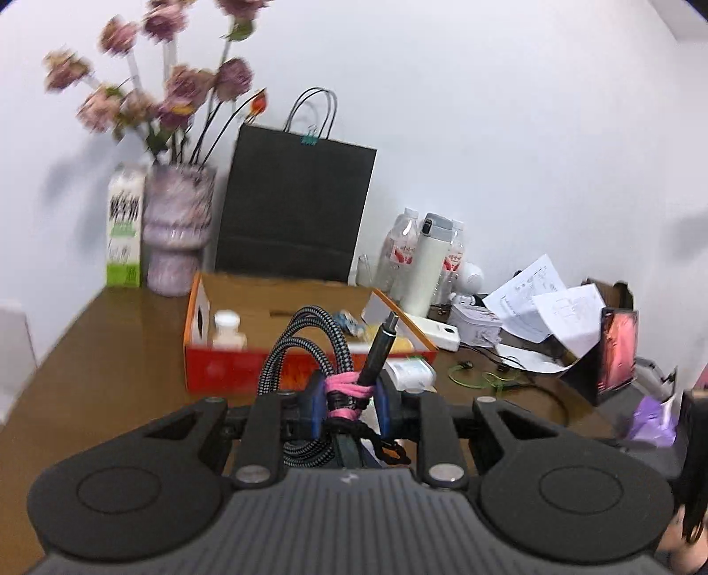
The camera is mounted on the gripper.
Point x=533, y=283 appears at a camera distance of 87.2 centimetres.
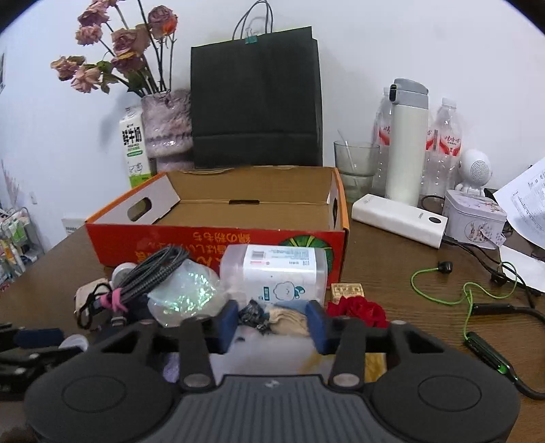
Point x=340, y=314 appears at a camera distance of 19.0 centimetres.
